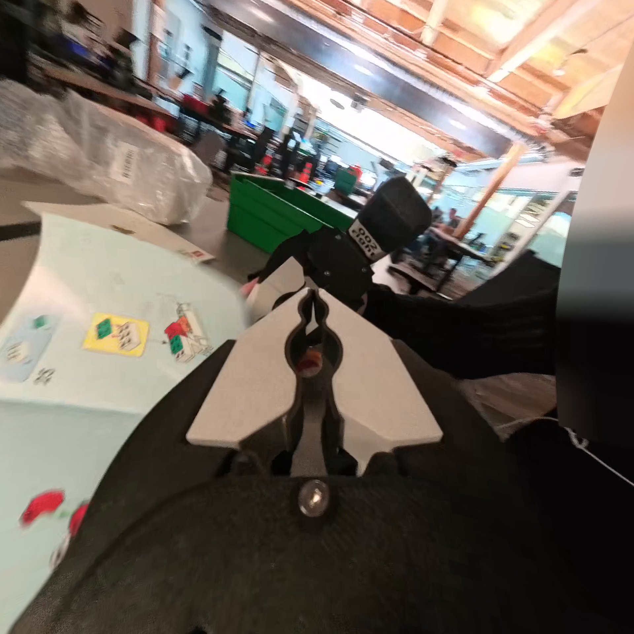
How far does pixel (171, 342) lie from the point of view of this shot? In cm, please.
approximately 18.9 cm
Determine whether pixel (280, 182) or the curled page @ (120, 308) is closer to the camera.
the curled page @ (120, 308)
What is the depth value of the green bin @ (274, 219)? In cm, please.
approximately 47.3 cm
